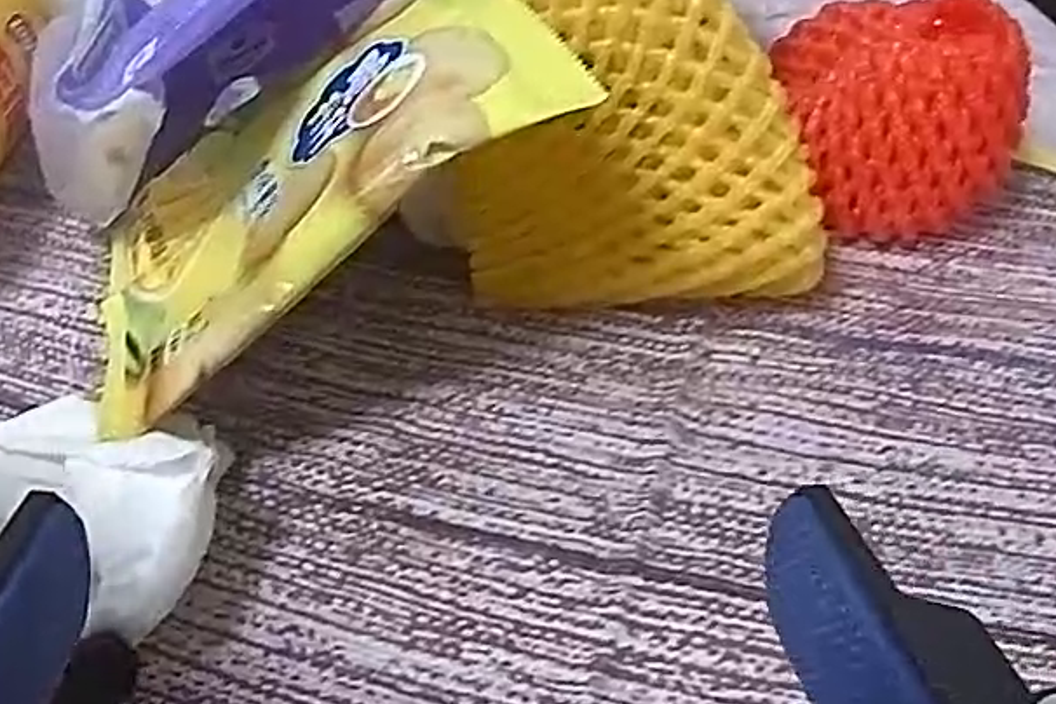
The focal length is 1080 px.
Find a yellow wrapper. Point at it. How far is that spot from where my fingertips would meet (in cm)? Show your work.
Where the fingertips would meet: pixel (436, 515), depth: about 12.9 cm
Yellow wrapper: pixel (284, 190), depth: about 22.9 cm
Forward = object depth - fingertip depth = 22.9 - 12.9 = 10.0 cm
Right of the fingertips: about -3.2 cm
Down from the fingertips: about -4.3 cm
Total distance = sqrt(forward^2 + right^2 + down^2) = sqrt(10.0^2 + (-3.2)^2 + (-4.3)^2) = 11.3 cm
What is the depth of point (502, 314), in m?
0.261
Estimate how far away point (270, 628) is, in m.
0.194
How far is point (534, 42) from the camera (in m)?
0.224
